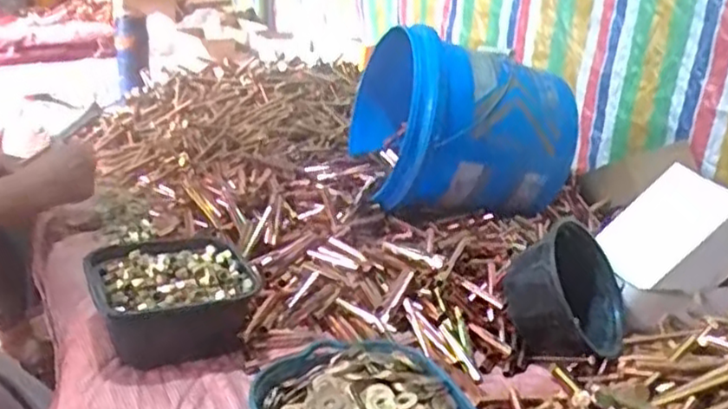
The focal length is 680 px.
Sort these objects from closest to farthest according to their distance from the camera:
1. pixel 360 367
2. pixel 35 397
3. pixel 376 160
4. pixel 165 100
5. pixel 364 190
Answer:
pixel 360 367, pixel 35 397, pixel 364 190, pixel 376 160, pixel 165 100

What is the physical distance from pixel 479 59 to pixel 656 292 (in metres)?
0.397

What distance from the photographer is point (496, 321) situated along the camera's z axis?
32.22 inches

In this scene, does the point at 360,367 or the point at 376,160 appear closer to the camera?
the point at 360,367

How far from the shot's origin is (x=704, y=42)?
1.058m

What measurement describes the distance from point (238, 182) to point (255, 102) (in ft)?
1.245

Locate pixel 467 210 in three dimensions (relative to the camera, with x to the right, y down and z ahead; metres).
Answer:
(0.150, 0.009, 0.987)

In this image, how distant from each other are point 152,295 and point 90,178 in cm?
41.1

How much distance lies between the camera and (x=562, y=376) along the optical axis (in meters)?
0.766

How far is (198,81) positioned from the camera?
1.412m

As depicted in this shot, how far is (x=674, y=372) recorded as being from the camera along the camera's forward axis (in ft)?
2.022

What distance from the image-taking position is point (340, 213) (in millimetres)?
948

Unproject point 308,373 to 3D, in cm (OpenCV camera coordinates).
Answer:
(-5.1, 15.6, 63.0)

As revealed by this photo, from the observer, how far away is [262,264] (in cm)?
88.2

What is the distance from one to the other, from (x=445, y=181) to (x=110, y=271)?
1.493ft

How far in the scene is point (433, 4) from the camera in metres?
1.692

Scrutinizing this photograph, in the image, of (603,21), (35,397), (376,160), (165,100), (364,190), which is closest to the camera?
(35,397)

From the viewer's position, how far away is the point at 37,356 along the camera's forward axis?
1.304 m

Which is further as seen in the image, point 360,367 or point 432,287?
point 432,287

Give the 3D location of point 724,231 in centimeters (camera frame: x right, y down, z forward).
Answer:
(44.2, 3.3, 83.3)

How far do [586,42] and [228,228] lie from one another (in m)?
0.769

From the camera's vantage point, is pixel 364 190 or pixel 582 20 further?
pixel 582 20

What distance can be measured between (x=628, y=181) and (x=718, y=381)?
573mm
